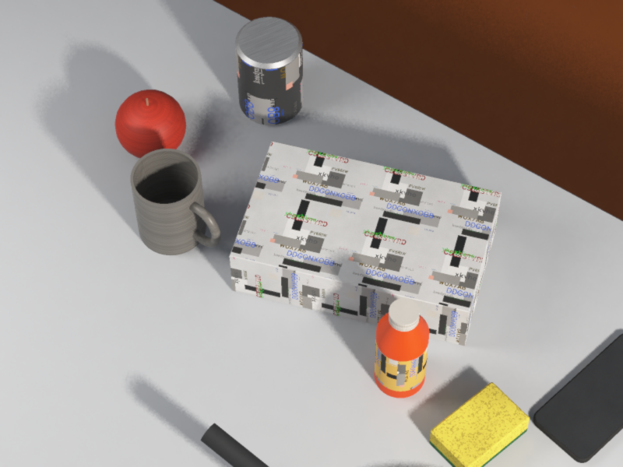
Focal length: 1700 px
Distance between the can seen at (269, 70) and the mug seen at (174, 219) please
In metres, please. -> 0.20 m
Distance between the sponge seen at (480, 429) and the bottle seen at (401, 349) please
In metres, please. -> 0.12 m
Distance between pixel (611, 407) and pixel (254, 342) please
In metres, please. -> 0.37 m
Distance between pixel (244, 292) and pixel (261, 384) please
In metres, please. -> 0.11 m
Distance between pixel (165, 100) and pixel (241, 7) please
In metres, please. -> 1.30 m
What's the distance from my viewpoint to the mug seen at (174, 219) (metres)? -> 1.79 m
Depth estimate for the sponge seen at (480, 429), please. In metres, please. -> 1.69 m
